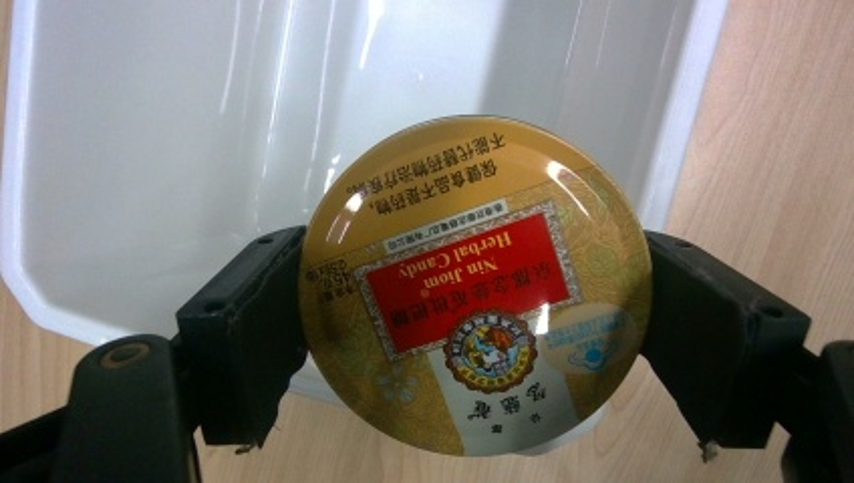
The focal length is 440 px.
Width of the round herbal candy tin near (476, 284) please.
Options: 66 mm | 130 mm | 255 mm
66 mm
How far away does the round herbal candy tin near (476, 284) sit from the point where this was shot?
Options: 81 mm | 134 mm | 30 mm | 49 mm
81 mm
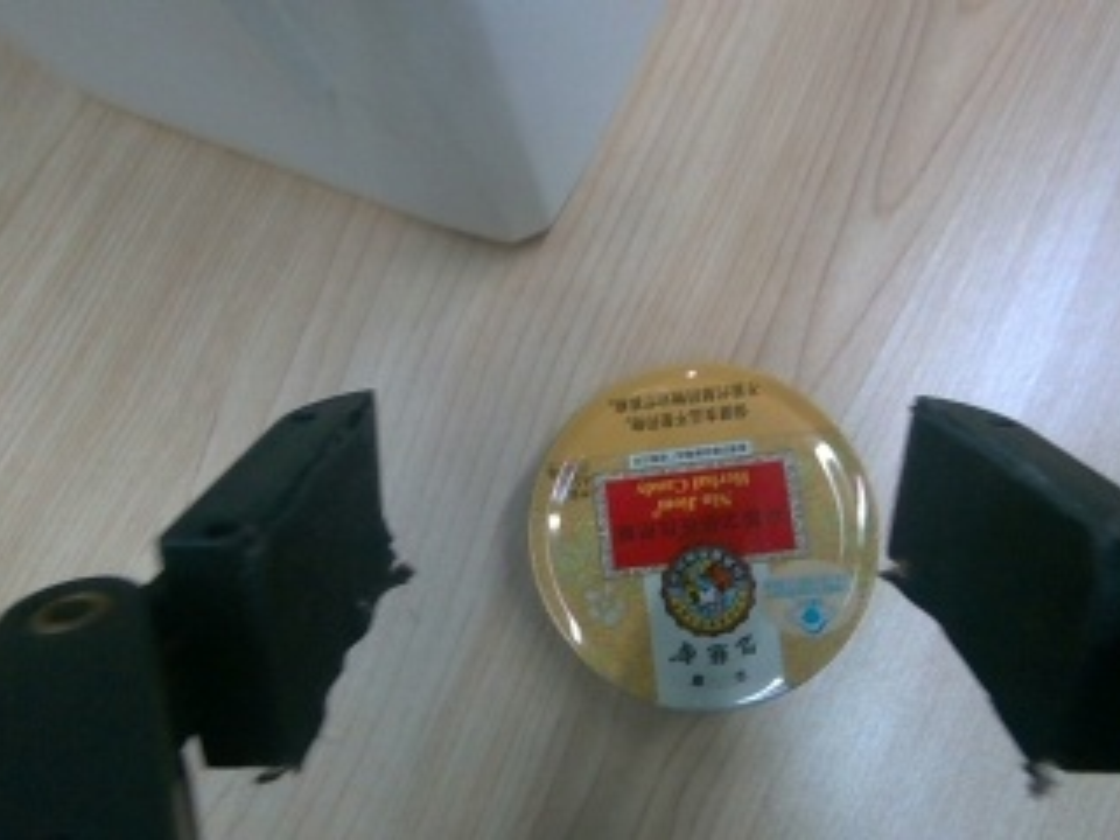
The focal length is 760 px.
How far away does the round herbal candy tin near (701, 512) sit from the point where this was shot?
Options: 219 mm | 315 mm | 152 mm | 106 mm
152 mm
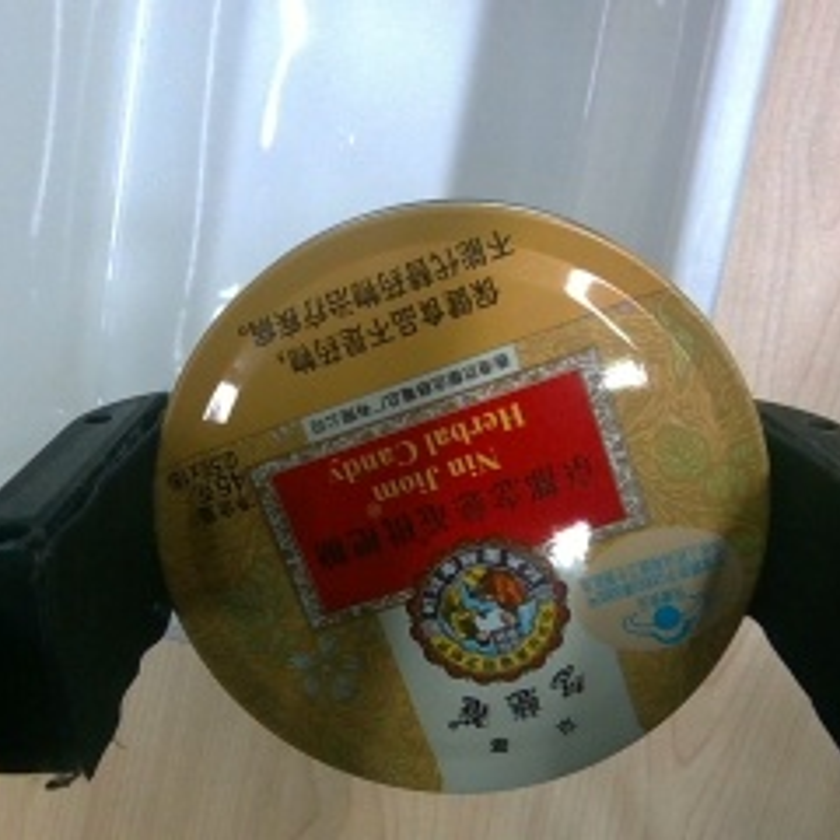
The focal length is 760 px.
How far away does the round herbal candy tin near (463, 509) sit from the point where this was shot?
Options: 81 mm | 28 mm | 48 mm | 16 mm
81 mm
